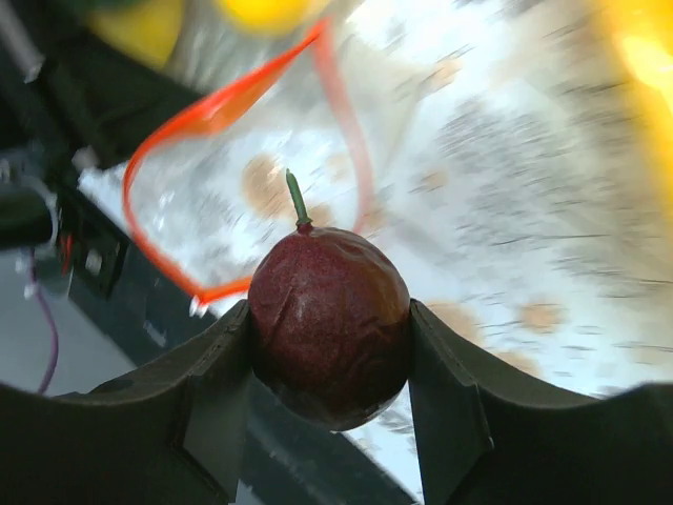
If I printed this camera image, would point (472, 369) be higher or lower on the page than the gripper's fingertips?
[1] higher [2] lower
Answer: [2]
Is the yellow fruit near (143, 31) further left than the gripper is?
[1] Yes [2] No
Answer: [1]
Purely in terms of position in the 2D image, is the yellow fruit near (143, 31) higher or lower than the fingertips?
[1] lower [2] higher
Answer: [2]
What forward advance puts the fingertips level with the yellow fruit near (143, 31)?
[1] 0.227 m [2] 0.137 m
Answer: [1]
